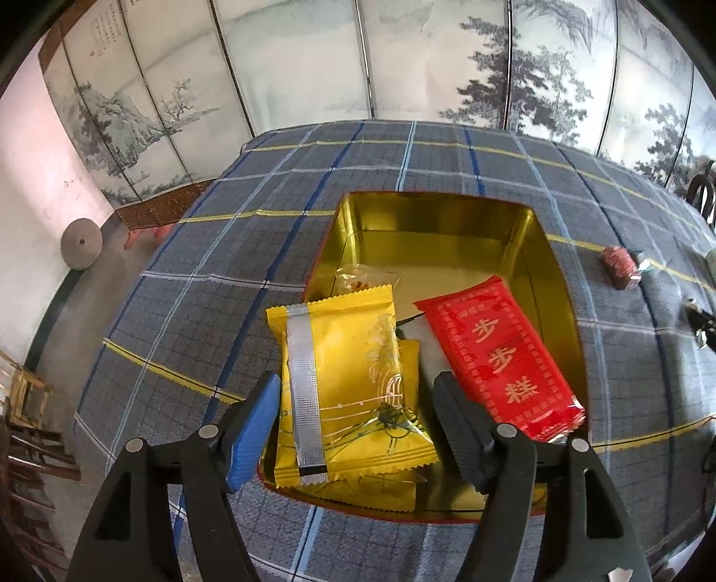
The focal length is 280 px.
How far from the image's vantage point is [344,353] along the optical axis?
13.2 centimetres

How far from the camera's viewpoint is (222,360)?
0.207 meters

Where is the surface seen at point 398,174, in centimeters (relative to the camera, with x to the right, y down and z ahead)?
(5.6, -17.2, 33.4)

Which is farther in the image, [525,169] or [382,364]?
[525,169]

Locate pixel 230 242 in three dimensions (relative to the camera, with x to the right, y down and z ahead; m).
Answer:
(-0.148, -0.072, 0.295)

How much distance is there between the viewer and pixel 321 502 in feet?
0.349

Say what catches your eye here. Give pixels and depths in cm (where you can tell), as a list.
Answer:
- yellow packet (345,385): 12.4 cm
- small clear-wrapped snack (363,280)
- gold tin (448,215): 23.4 cm

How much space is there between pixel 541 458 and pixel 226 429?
0.325ft

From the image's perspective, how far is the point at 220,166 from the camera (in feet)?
3.573

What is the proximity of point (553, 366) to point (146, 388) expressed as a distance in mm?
317

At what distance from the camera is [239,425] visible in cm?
7.7

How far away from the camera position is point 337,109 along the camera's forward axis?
0.845m

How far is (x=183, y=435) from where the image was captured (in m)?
0.170

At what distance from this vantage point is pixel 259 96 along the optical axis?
0.789 meters

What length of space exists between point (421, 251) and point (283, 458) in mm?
204

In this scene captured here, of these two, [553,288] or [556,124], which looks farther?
[556,124]

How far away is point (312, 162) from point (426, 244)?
256 mm

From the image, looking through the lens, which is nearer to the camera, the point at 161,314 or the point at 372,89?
the point at 161,314
